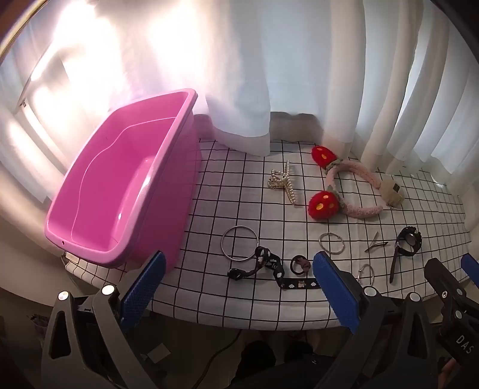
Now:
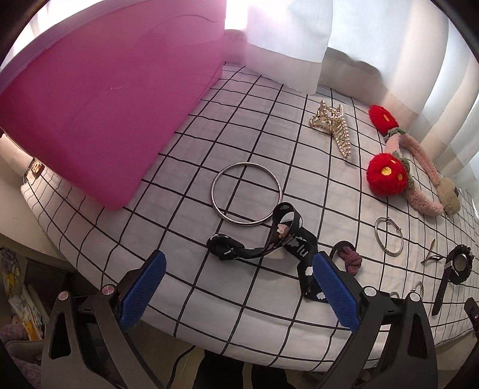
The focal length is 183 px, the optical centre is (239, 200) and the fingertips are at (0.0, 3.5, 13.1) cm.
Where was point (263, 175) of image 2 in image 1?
[246, 230]
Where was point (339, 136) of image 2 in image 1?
[288, 189]
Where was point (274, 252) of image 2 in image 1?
[260, 269]
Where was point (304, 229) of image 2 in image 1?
[273, 254]
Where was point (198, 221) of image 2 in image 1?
[219, 264]
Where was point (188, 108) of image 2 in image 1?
[190, 194]
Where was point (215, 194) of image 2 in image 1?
[224, 248]
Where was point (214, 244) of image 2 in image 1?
[231, 274]
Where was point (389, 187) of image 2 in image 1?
[325, 213]
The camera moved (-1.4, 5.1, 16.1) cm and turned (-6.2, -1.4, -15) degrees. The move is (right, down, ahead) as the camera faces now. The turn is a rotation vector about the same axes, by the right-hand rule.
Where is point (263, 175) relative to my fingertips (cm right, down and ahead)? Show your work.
Match in image 1: (246, 230)
Lens distortion: small
Corrected for the turn = (246, 230) rotated by (6.2, 1.4, 15) degrees = (245, 212)
Parallax in y = 212 - 175 = 37 px
Pixels from centre = 212 - 200 = 12 px
Depth = (focal length * move down - pixels from centre * move ahead) / parallax = (183 * 5.1 - 12 * 16.1) / 37 = (933.3 - 193.2) / 37 = 740.1 / 37 = 20.0 cm
Right of the camera = (x - centre x) * depth / focal length = (263 - 239) * 20.0 / 183 = 2.6 cm
Down from the camera = (y - centre y) * depth / focal length = (175 - 200) * 20.0 / 183 = -2.7 cm
Offset = (right, down, depth) - fingertips = (2.6, -2.7, 20.0) - (0.0, 3.5, 13.1) = (2.6, -6.2, 6.9) cm
Between the fingers? no
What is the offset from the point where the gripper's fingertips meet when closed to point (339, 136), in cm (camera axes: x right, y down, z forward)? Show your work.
Match in image 1: (288, 189)
Lens distortion: too large to triangulate
Estimated depth ~ 20.6 cm
Right of the camera ~ 13.2 cm
Down from the camera ~ -8.5 cm
Offset = (right, down, depth) - fingertips = (13.2, -8.5, 20.6) - (0.0, 3.5, 13.1) = (13.2, -12.0, 7.5) cm
Between the fingers? no
